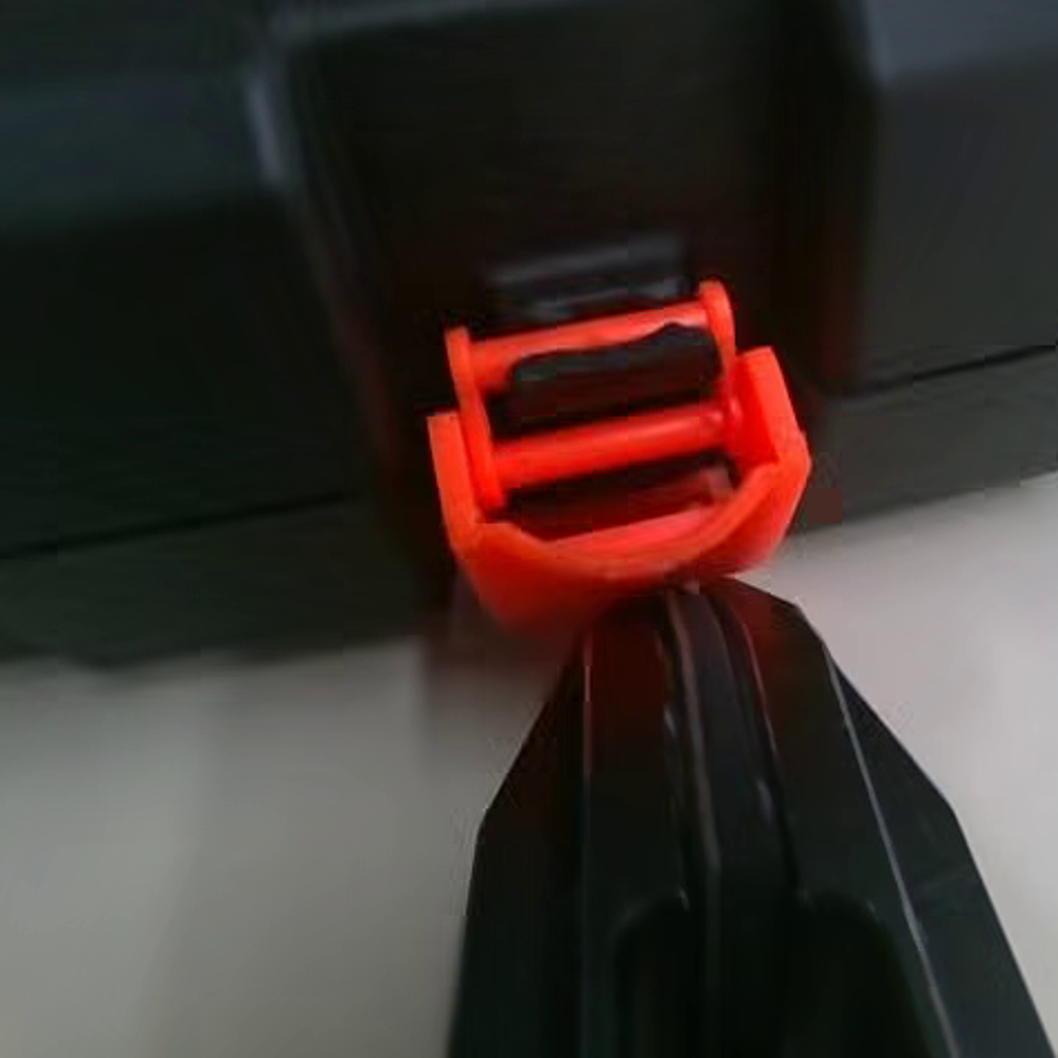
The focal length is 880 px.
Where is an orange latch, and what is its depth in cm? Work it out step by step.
Location: (546, 551)
Edge pixels: (440, 487), (795, 423)
Size in the image = sqrt((795 - 440)^2 + (487 - 423)^2) = 361 px
Real size: about 3.0 cm
Depth = focal length * real size / size in the image = 880 * 3.0 / 361 = 7.3 cm
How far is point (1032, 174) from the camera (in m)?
0.065
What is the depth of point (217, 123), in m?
0.056
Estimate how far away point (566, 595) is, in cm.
7.6
